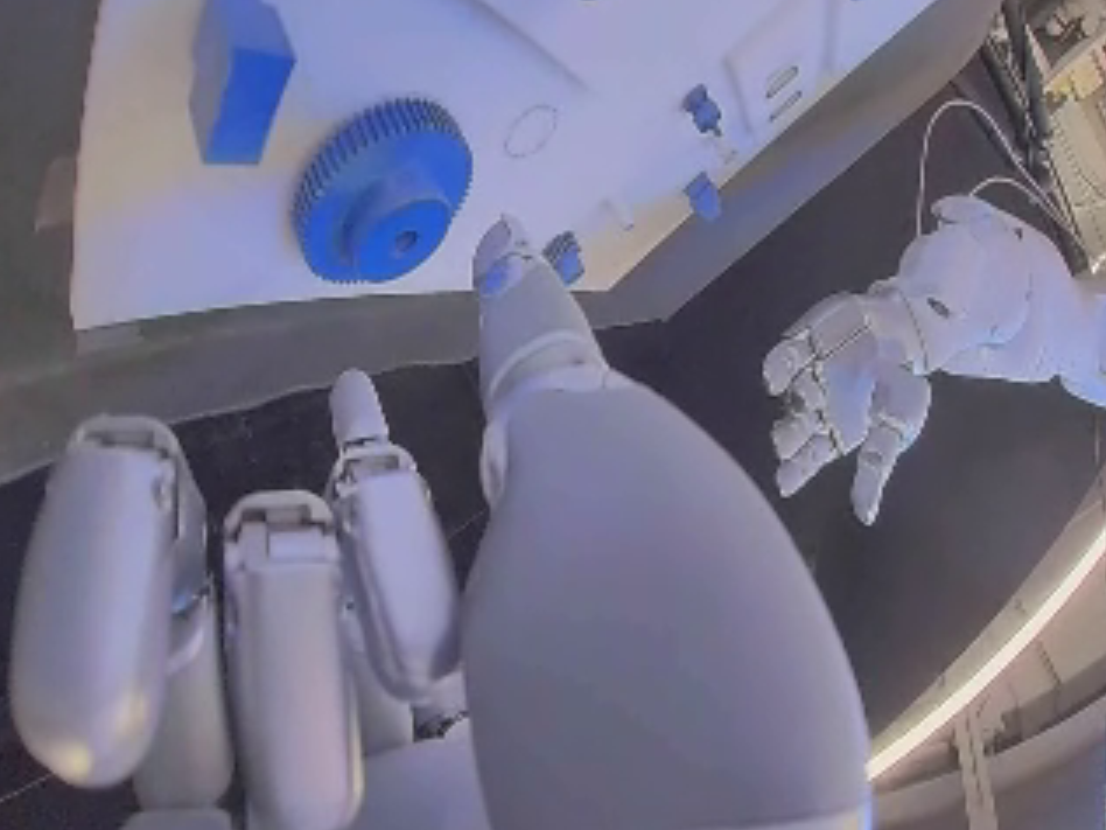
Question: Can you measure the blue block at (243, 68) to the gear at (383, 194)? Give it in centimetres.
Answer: 6.2 cm

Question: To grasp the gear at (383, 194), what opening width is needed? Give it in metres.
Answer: 0.057 m

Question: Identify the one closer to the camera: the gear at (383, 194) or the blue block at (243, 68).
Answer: The blue block

